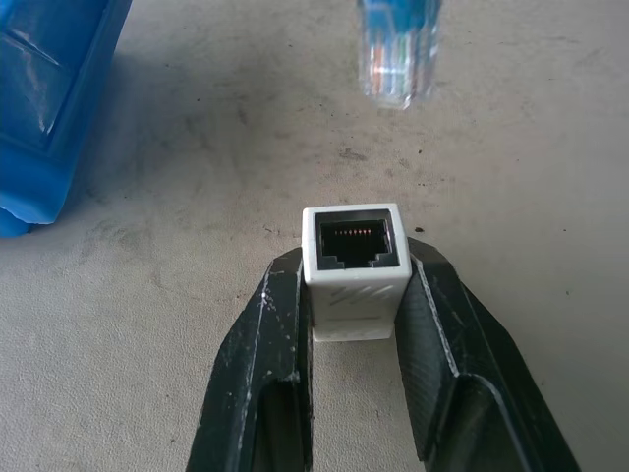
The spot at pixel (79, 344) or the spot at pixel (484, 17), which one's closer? Of the two, the spot at pixel (484, 17) and the spot at pixel (79, 344), the one nearest the camera is the spot at pixel (79, 344).
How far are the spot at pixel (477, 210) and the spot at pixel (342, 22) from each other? The direct distance between the spot at pixel (477, 210) and the spot at pixel (342, 22) works out to 10.7 centimeters.
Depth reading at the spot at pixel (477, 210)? The range from the camera to the spot at pixel (477, 210) is 11.7 centimeters.
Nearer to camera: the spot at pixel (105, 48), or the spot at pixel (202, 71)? Of the spot at pixel (105, 48) and the spot at pixel (202, 71), nearest the camera position is the spot at pixel (105, 48).
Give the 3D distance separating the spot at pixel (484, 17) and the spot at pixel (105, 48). The segment joining the spot at pixel (484, 17) and the spot at pixel (105, 48) has a length of 15.2 centimeters.
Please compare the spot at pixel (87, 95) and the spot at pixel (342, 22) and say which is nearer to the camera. Looking at the spot at pixel (87, 95) and the spot at pixel (342, 22), what sits nearer the lens is the spot at pixel (87, 95).
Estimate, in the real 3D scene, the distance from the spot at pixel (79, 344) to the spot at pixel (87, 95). The spot at pixel (87, 95) lies at a distance from the spot at pixel (79, 344) of about 7.1 centimeters.
